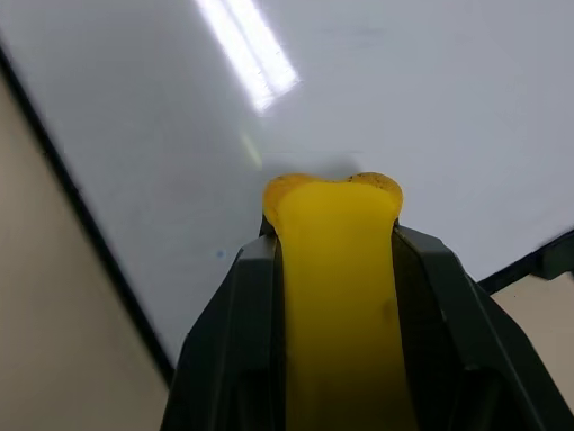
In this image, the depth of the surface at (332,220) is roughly 3.8 in.
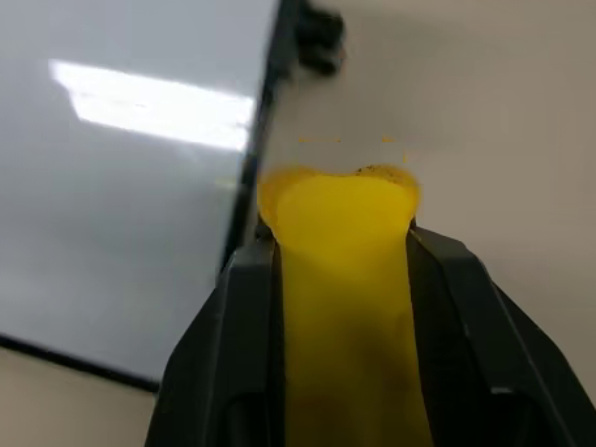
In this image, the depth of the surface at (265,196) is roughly 4.0 in.
